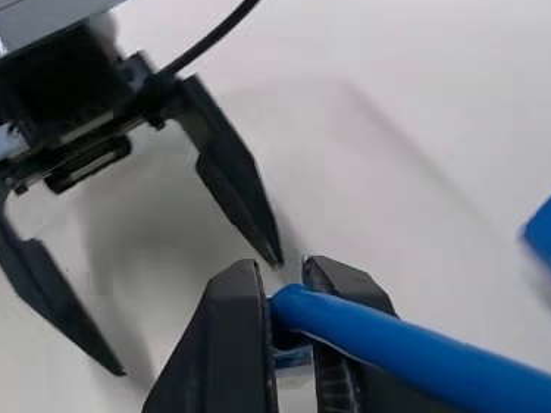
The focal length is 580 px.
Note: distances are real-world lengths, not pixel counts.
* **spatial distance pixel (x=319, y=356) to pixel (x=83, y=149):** 13.8 centimetres
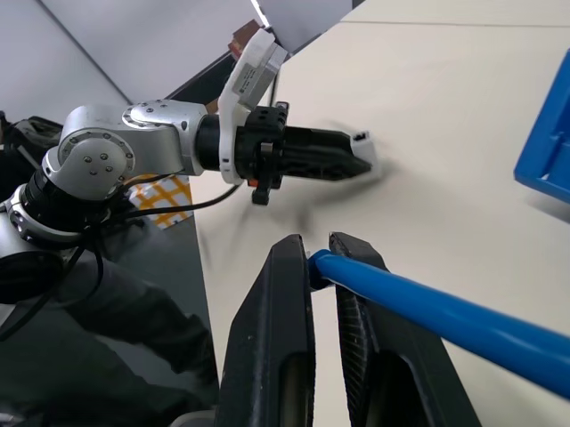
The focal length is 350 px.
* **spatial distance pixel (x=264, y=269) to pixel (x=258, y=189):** 21.7 centimetres
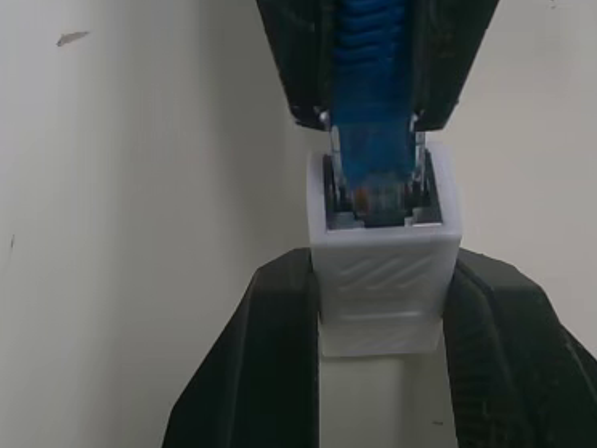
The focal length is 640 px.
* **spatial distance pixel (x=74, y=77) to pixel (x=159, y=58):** 1.9 centimetres
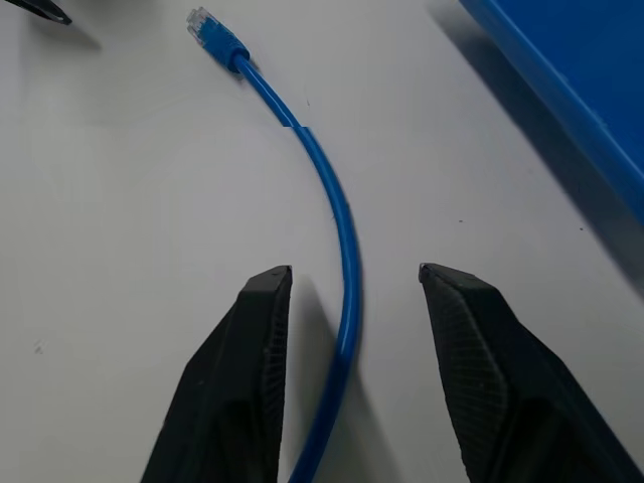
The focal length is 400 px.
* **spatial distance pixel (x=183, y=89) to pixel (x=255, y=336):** 14.0 centimetres
